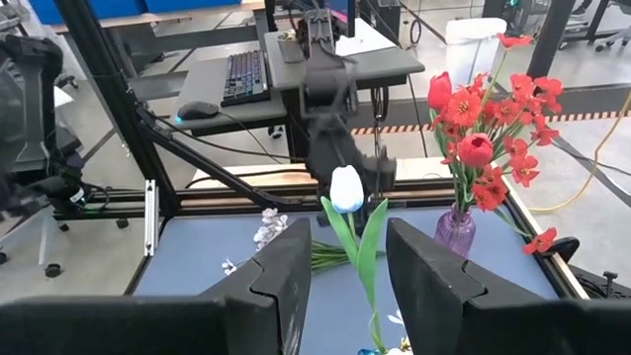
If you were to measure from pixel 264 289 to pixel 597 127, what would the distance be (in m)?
3.268

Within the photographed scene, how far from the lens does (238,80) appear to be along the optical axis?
1.084 metres

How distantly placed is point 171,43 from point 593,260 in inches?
122.25

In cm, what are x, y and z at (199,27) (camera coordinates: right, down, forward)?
(-95.7, -123.8, 262.4)

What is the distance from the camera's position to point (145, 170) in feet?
2.112

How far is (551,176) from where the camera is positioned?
6.649 feet

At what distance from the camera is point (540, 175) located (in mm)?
2043

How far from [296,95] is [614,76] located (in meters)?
3.734

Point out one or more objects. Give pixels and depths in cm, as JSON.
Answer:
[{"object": "white tulip", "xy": [344, 189], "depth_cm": 40.8}]

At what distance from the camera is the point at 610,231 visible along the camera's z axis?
1.646 meters

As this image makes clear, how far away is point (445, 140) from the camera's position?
0.424m

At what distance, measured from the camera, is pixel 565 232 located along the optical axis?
1659mm

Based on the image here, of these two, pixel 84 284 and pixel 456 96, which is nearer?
pixel 456 96

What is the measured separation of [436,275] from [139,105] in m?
0.627

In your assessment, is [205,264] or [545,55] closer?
[205,264]

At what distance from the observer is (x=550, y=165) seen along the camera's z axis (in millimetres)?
2118

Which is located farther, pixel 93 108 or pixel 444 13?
pixel 444 13

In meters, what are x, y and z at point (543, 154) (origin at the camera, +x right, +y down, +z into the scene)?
(1.625, -0.162, 2.226)
